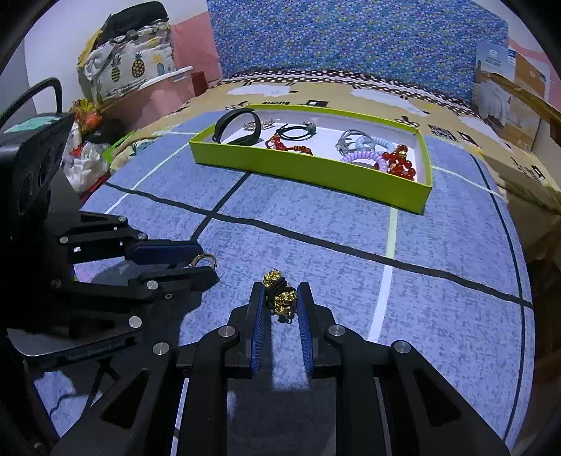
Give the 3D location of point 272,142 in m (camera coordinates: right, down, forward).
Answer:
(-0.008, -0.118, 0.257)

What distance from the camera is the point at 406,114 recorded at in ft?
1.815

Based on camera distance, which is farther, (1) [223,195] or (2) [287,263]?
(1) [223,195]

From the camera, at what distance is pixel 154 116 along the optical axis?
2.733 feet

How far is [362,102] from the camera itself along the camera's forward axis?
62.9cm

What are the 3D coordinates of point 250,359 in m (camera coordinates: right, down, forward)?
(-0.010, 0.043, 0.066)

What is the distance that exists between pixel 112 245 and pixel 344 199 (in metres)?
0.195

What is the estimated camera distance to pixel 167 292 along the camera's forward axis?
0.372ft

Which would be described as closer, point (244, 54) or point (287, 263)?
point (287, 263)

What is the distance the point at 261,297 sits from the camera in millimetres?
106

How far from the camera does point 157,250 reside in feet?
0.443

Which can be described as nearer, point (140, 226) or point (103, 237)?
point (103, 237)

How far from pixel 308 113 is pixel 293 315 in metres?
0.293

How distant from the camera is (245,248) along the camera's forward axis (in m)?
0.163

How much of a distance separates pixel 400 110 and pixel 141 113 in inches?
46.54

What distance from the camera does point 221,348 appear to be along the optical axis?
0.068m

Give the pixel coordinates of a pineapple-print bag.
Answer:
(133, 67)

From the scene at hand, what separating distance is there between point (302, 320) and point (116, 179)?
1.166 ft
